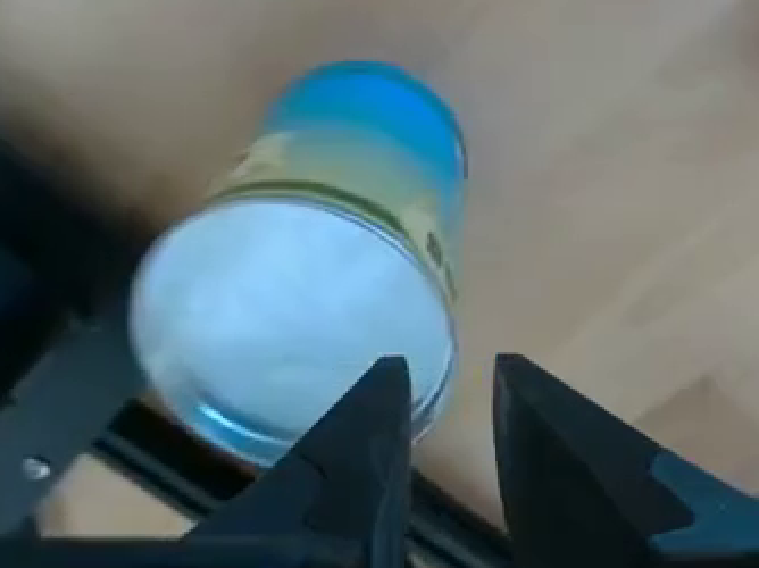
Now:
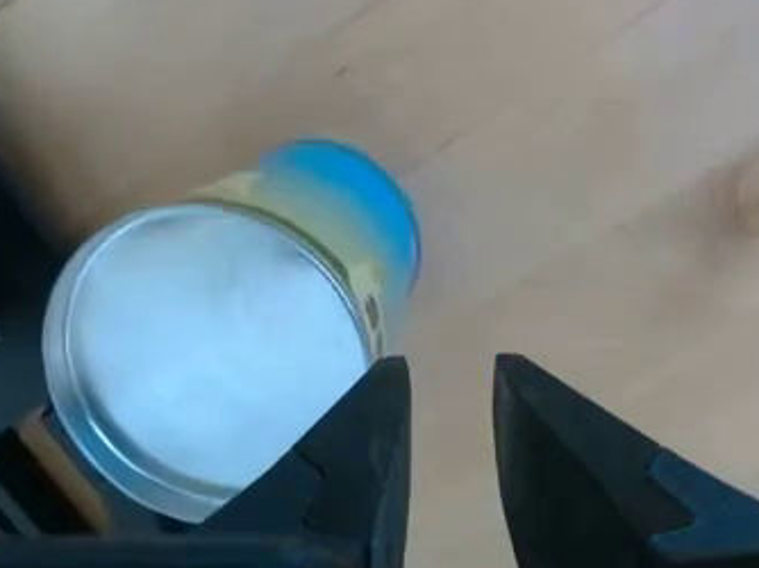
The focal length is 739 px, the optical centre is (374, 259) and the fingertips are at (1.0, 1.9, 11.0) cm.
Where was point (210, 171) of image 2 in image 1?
[241, 120]
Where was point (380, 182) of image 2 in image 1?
[408, 92]
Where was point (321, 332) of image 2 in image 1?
[385, 281]
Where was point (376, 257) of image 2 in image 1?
[424, 188]
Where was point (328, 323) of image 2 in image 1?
[390, 273]
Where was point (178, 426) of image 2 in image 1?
[280, 390]
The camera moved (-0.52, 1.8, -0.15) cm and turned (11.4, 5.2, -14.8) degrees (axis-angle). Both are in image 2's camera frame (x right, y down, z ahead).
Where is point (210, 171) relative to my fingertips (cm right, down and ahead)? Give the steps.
Same point in image 1: (241, 120)
Lens distortion: small
Corrected for the turn = (241, 120) rotated by (-11.4, -5.2, 14.8) degrees = (196, 228)
Disparity in y = 228 - 171 = 57 px
Pixels from centre = 228 - 259 = -31 px
Depth = (focal length * move down - pixels from centre * move ahead) / disparity = (739 * 1.8 - (-31) * (-0.15)) / 57 = (1330.2 - 4.65) / 57 = 1325.55 / 57 = 23.3 cm
Right of the camera = (x - centre x) * depth / focal length = (210 - 374) * 23.3 / 739 = -5.2 cm
Down from the camera = (y - centre y) * depth / focal length = (171 - 259) * 23.3 / 739 = -2.8 cm
Offset = (right, down, depth) - fingertips = (-5.2, -2.8, 23.3) - (1.0, 1.9, 11.0) = (-6.2, -4.7, 12.3) cm
Between the fingers? no
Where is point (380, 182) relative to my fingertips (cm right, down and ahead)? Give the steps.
Same point in image 1: (408, 92)
Lens distortion: small
Corrected for the turn = (408, 92) rotated by (-11.4, -5.2, 14.8) degrees = (363, 246)
Disparity in y = 246 - 182 = 64 px
Pixels from centre = 246 - 259 = -13 px
Depth = (focal length * move down - pixels from centre * move ahead) / disparity = (739 * 1.8 - (-13) * (-0.15)) / 64 = (1330.2 - 1.95) / 64 = 1328.25 / 64 = 20.8 cm
Right of the camera = (x - centre x) * depth / focal length = (380 - 374) * 20.8 / 739 = 0.2 cm
Down from the camera = (y - centre y) * depth / focal length = (182 - 259) * 20.8 / 739 = -2.2 cm
Offset = (right, down, depth) - fingertips = (0.2, -2.2, 20.8) - (1.0, 1.9, 11.0) = (-0.8, -4.1, 9.8) cm
Between the fingers? no
